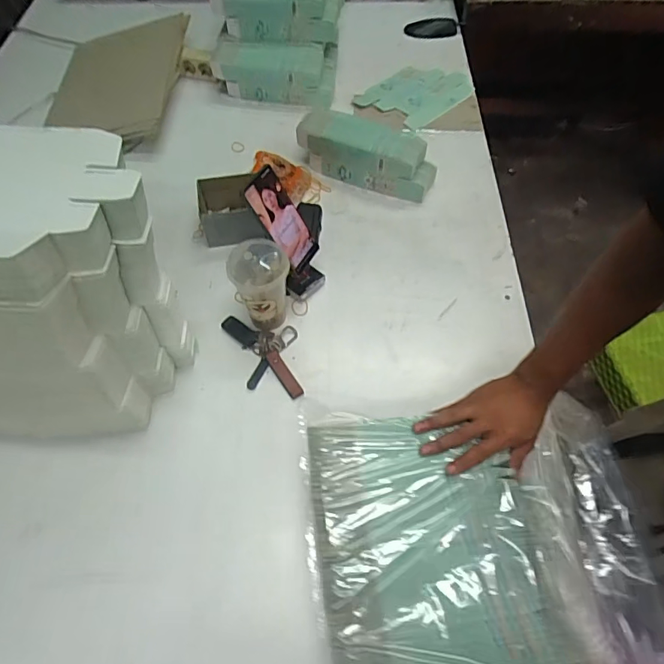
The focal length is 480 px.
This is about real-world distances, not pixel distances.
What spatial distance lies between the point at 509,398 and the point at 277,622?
0.382 metres

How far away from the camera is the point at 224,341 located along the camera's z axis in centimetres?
76.8

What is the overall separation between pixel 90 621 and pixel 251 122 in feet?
3.098

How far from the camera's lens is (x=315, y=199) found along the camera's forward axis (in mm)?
937

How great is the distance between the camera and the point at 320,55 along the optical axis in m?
1.056

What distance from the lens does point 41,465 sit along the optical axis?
0.669 meters

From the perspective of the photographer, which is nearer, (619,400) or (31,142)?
(31,142)

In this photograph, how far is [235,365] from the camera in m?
0.746

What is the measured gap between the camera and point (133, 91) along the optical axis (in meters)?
1.179

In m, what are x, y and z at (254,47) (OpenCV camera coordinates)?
(-0.173, -0.631, 1.047)

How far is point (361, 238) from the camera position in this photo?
871 millimetres

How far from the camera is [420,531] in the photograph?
538mm

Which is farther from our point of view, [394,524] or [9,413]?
[9,413]

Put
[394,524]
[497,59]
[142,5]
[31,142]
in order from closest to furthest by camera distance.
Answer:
[31,142], [394,524], [497,59], [142,5]

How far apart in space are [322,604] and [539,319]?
129.3 centimetres

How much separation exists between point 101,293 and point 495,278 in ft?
2.067

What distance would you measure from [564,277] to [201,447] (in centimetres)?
141.4

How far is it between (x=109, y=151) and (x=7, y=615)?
1.828ft

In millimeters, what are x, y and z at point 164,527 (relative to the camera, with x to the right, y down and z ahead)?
(-218, 253, 616)

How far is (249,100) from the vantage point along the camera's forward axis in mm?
1112

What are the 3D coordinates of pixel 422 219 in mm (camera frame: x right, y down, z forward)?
(165, -207, 877)

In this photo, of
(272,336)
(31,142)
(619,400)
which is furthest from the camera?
(619,400)

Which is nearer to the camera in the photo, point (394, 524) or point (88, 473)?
point (394, 524)
